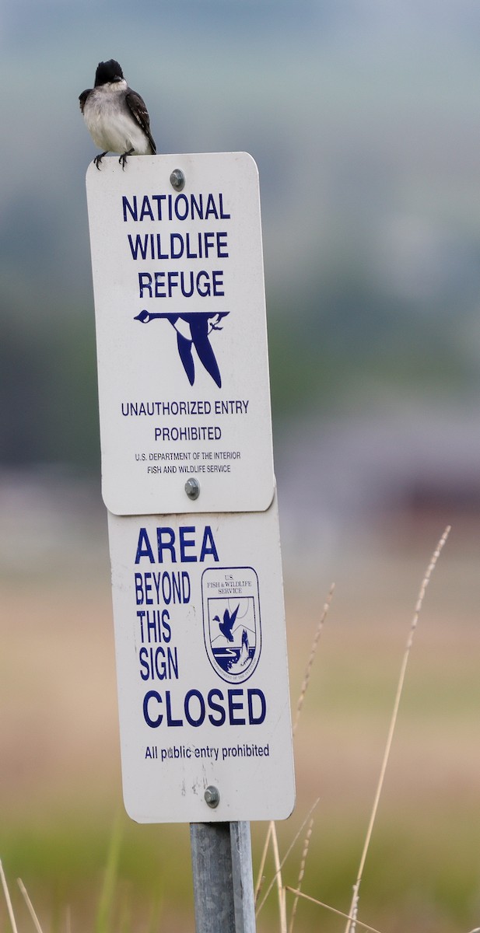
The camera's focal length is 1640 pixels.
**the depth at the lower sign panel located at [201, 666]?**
1.8 m

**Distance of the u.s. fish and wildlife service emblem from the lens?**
1.7 m

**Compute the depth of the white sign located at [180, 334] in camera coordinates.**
1.7 m

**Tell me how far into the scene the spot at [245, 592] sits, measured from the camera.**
1.7 m

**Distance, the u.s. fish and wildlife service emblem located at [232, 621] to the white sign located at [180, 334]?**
0.3 m

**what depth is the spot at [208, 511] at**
1.7 m

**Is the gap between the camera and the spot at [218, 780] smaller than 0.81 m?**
no

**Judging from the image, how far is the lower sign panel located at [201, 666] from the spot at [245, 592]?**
0.1 m

